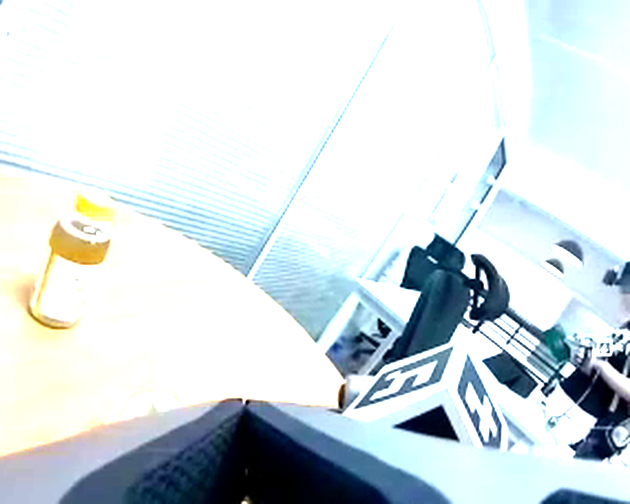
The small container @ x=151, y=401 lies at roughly 24 cm from the camera.
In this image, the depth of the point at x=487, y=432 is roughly 15 cm.
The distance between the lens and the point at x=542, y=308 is 420 cm.
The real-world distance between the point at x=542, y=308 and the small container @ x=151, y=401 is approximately 513 cm.
